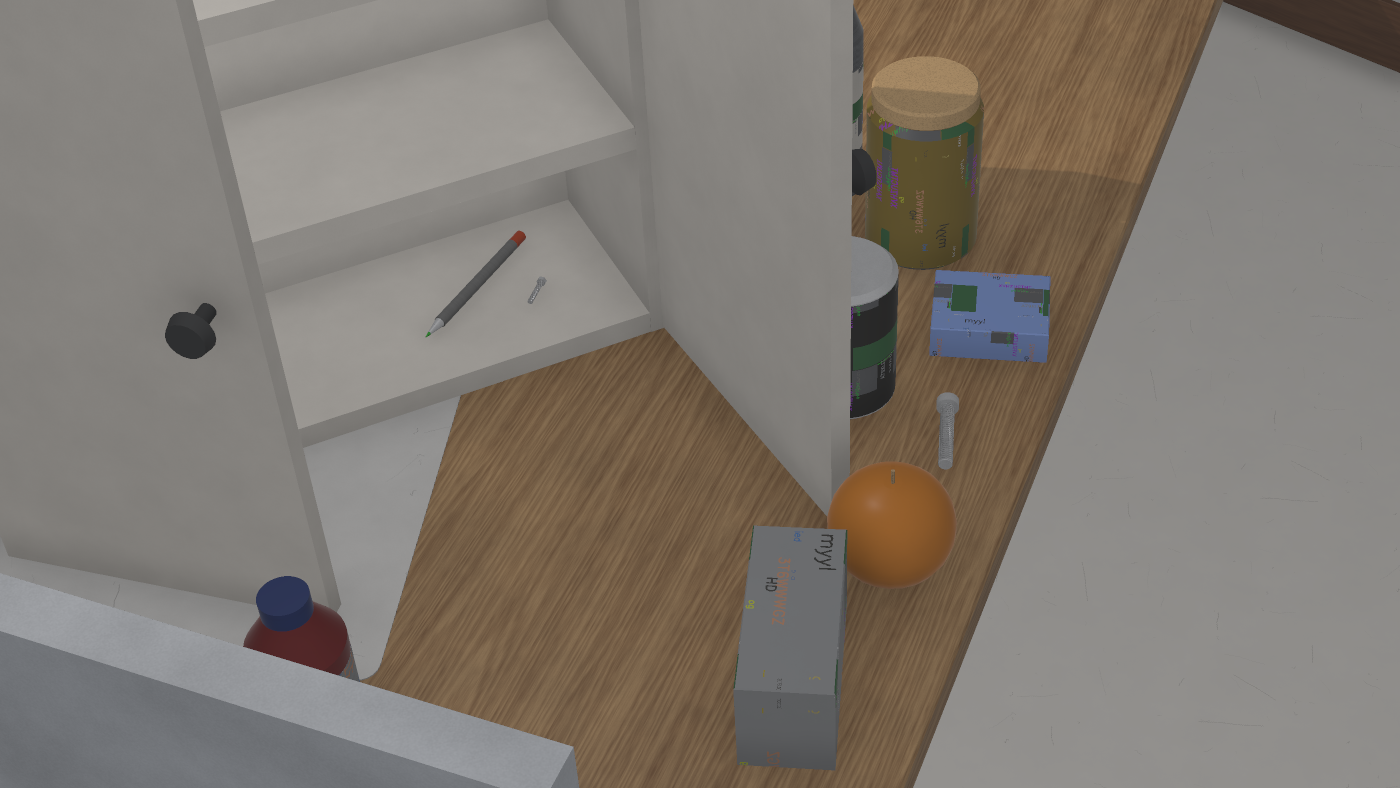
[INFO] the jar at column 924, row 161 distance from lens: 1.4 m
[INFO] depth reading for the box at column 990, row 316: 1.4 m
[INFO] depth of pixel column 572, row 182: 1.5 m
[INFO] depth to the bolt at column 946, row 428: 1.4 m
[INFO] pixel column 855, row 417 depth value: 1.4 m
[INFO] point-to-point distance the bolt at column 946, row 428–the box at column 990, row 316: 0.1 m
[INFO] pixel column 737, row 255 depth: 1.3 m
